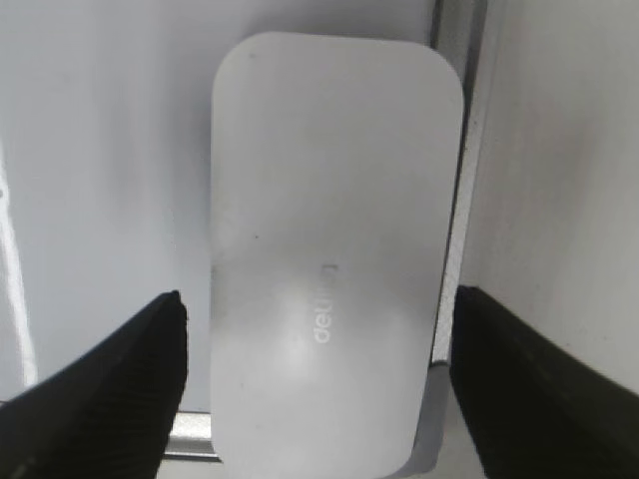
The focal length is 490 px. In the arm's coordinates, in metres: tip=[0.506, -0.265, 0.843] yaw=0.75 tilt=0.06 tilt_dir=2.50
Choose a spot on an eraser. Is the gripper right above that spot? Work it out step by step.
Eraser: pixel (334, 200)
Spot straight below the gripper: (316, 304)
Gap right in the image ≈ 0.005 m
Gap up in the image ≈ 0.028 m
Image right, in the arm's axes = (cos(yaw), sin(yaw)) = (cos(0.75), sin(0.75)) = (0.732, 0.682)
Image up, in the arm's axes = (-sin(yaw), cos(yaw)) = (-0.682, 0.732)
Move = gap right × image right + gap up × image up = 0.005 × (0.732, 0.682) + 0.028 × (-0.682, 0.732) = (-0.015, 0.024) m
Target = tip + move = (0.506, -0.265) + (-0.015, 0.024) = (0.491, -0.241) m
Distance to move = √((-0.015)² + 0.024²) = 0.028 m
Lined up (within 0.02 m)? 0.028 ≥ 0.02, so no
